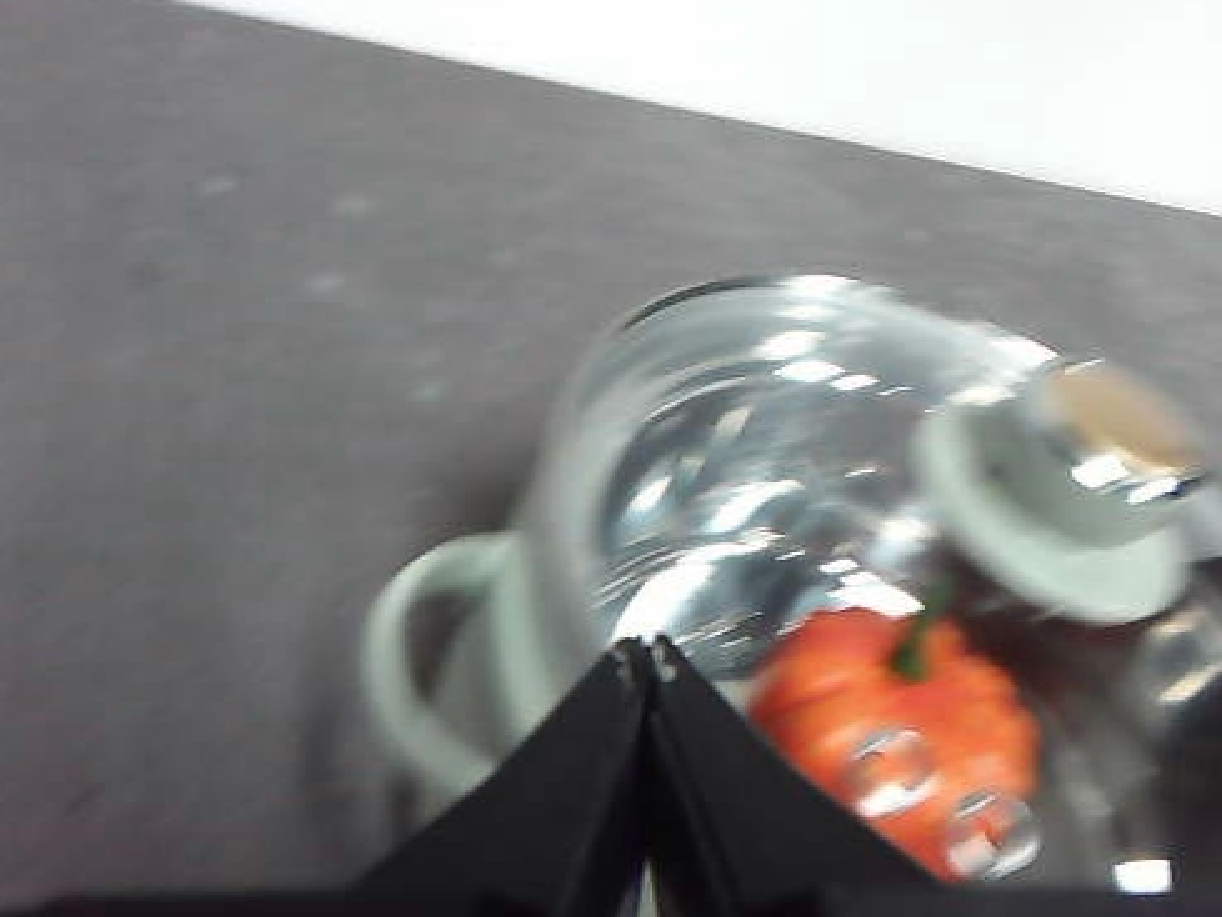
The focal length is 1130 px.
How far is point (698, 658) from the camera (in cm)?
38.4
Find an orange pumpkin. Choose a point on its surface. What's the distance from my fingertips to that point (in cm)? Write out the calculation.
Where the fingertips would meet: pixel (642, 672), depth ≈ 13.3 cm
Orange pumpkin: pixel (898, 718), depth ≈ 29.9 cm
Forward = object depth - fingertip depth = 29.9 - 13.3 = 16.6 cm
Right of the fingertips ≈ 6.7 cm
Down from the fingertips ≈ 4.6 cm
Total distance = √(forward² + right² + down²) = √(16.6² + 6.7² + 4.6²) = 18.5 cm
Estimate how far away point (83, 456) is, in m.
0.412
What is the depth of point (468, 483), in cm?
46.7
